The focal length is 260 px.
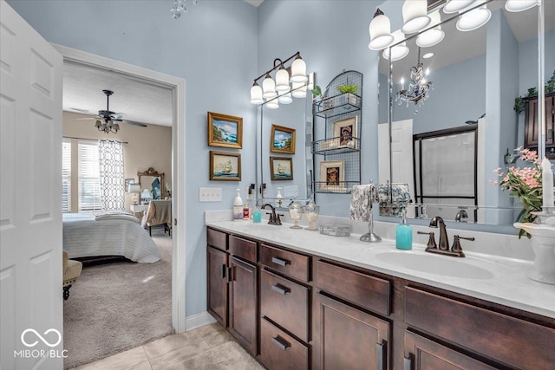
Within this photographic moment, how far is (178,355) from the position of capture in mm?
1876

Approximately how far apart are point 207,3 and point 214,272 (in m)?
2.41

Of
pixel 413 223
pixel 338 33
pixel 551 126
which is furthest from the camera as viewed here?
pixel 338 33

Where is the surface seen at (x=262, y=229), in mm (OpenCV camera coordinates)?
(-124, 360, 2146)

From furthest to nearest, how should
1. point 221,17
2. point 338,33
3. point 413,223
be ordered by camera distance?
point 221,17 > point 338,33 > point 413,223

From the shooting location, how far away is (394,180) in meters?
1.59

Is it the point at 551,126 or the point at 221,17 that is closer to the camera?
the point at 551,126

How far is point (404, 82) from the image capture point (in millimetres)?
1557

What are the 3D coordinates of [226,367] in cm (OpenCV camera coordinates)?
(-33, 120, 173)

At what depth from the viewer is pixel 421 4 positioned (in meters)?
1.30

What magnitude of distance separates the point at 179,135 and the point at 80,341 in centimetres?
177

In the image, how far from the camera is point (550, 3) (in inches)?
43.2

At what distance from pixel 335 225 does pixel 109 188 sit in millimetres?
6368

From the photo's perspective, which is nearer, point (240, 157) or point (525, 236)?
point (525, 236)

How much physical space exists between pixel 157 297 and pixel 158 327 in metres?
0.66

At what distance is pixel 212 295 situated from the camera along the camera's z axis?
2.24 meters

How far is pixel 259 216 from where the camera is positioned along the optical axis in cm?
238

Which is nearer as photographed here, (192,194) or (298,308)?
(298,308)

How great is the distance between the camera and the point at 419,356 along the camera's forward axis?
894 mm

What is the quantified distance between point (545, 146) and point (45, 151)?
2.53m

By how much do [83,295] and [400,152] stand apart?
3.39 m

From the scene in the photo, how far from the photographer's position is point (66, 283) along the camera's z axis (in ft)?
8.15

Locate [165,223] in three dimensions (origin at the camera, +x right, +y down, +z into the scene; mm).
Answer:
(-2756, 958, 6469)
